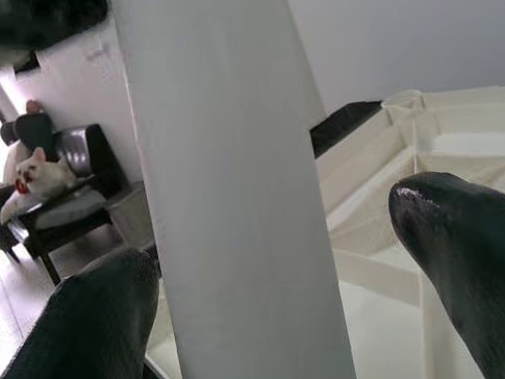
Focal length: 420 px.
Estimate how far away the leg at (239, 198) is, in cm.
9.0
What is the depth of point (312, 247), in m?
0.086
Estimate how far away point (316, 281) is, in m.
0.085
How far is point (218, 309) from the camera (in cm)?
8.3
